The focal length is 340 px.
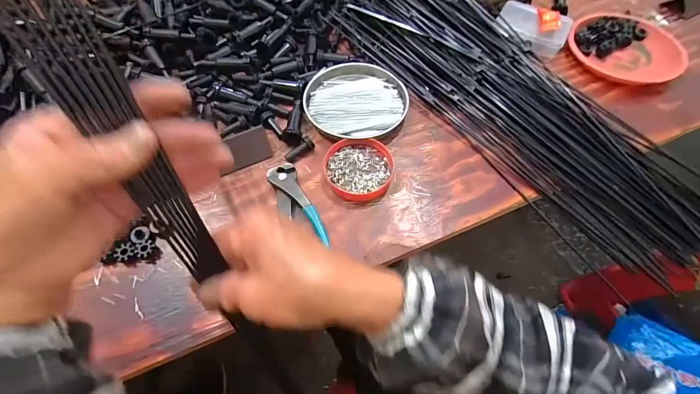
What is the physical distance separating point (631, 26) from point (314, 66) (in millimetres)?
489

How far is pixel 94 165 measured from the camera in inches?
7.00

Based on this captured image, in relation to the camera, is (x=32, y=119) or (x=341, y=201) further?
(x=341, y=201)

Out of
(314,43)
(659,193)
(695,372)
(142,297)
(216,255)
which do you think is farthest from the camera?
(695,372)

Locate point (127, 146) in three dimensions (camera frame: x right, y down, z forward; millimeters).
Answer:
(-123, -28, 188)

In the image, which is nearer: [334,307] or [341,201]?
[334,307]

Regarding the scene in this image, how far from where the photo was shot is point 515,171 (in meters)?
0.409

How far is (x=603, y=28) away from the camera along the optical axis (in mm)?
516

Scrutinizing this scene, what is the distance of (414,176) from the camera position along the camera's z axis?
1.335 feet

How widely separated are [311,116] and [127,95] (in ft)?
0.869

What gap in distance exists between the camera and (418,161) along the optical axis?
0.418 metres

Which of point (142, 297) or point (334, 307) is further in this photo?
point (142, 297)

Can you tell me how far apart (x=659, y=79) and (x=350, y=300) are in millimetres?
552

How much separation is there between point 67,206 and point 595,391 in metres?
0.317

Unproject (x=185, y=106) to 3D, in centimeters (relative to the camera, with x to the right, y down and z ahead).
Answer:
(-10.0, -5.5, 20.7)

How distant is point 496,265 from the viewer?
112.4 centimetres

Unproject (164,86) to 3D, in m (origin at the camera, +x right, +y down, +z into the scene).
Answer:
(-0.109, -0.065, 0.201)

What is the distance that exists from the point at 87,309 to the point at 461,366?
0.341 meters

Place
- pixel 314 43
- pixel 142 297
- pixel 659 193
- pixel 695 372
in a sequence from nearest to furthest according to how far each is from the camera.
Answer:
pixel 142 297, pixel 659 193, pixel 314 43, pixel 695 372

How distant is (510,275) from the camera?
3.628 feet

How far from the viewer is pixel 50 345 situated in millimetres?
184

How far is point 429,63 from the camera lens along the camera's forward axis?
0.477 m

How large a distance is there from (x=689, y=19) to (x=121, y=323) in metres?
0.932
